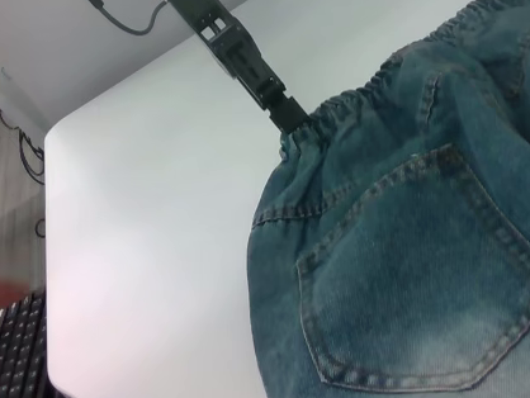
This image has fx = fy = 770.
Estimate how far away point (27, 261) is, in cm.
185.4
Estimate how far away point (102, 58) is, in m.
0.83
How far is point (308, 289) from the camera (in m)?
0.42
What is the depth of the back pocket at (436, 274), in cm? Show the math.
Physical size ≈ 12.3 cm
Opposite edges: (317, 371), (506, 218)
Size in pixels = √((506 − 317)² + (371 − 218)²) = 243 px
Distance = focal length × physical size ÷ size in pixels = 770 × 12.3 ÷ 243 = 39.0 cm
